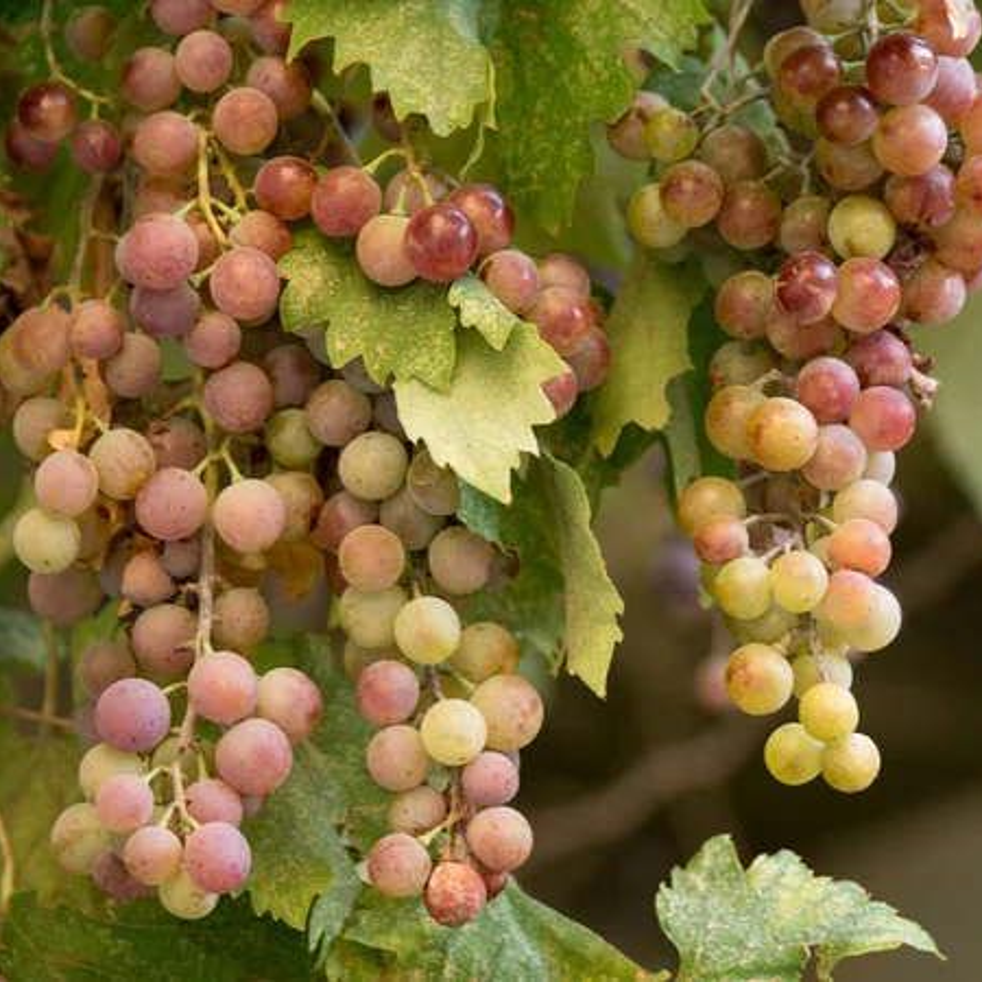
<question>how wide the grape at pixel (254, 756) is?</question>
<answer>Looks like 15 mm.</answer>
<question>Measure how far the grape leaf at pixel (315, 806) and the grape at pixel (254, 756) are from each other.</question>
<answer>About 68 mm, straight-line.</answer>
